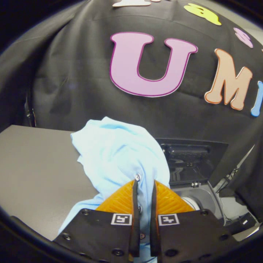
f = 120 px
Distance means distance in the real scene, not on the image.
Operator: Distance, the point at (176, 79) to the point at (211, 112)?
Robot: 24.6 cm
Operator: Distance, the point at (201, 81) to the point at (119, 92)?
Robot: 33.0 cm
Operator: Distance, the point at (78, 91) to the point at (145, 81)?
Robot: 26.7 cm
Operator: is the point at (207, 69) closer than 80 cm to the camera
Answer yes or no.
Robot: Yes
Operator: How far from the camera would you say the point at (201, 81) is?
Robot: 38.1 cm
